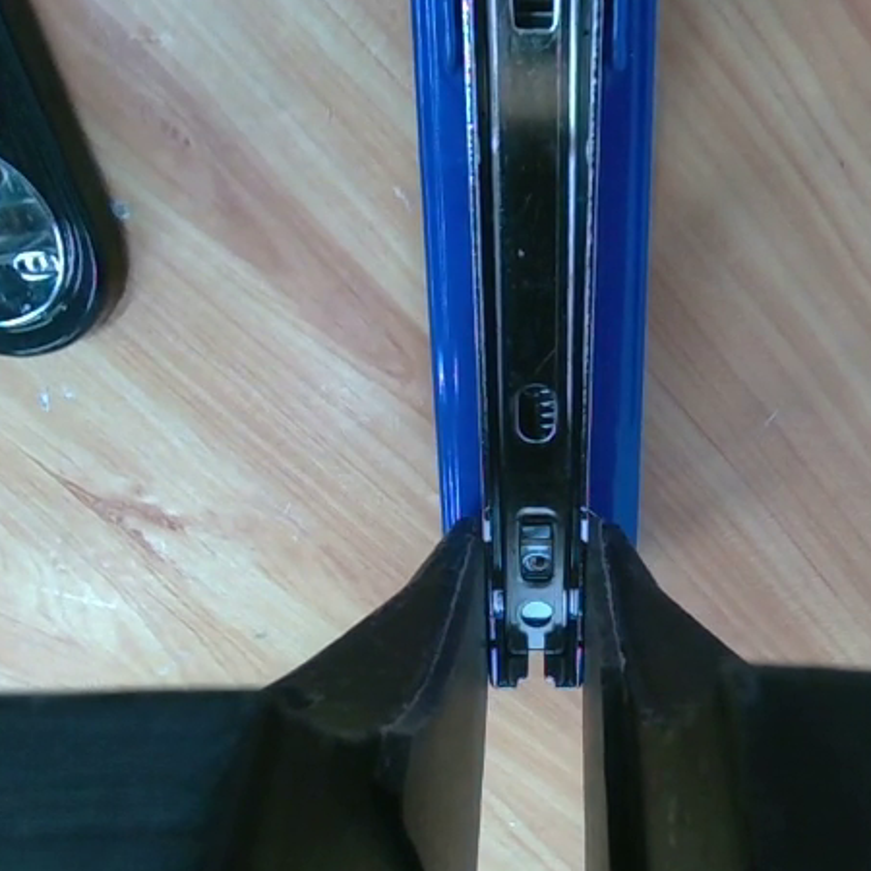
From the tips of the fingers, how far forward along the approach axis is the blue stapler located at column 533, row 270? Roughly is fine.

1 cm

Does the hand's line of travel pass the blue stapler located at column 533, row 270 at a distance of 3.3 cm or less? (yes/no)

no

